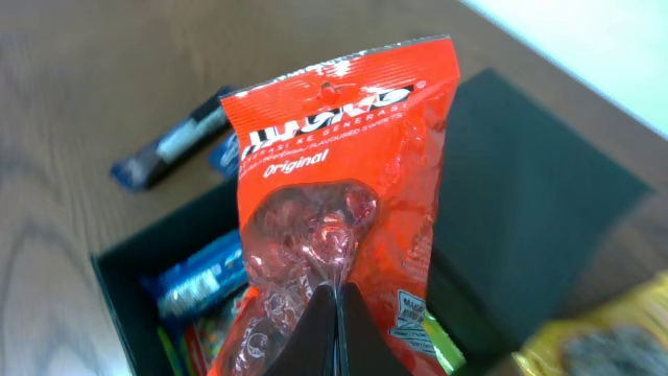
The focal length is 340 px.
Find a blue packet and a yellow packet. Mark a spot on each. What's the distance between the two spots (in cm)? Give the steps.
Blue packet: at (200, 281), depth ≈ 24.3 cm
Yellow packet: at (609, 344), depth ≈ 23.3 cm
Difference across the image ≈ 29.0 cm
Depth difference = 24.3 − 23.3 = 1.0 cm
Straight-line distance = √(difference across the image² + depth difference²) = √(29.0² + 1.0²) = 29.0 cm
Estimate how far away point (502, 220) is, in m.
0.262
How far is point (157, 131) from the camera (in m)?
0.363
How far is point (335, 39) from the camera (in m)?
0.421
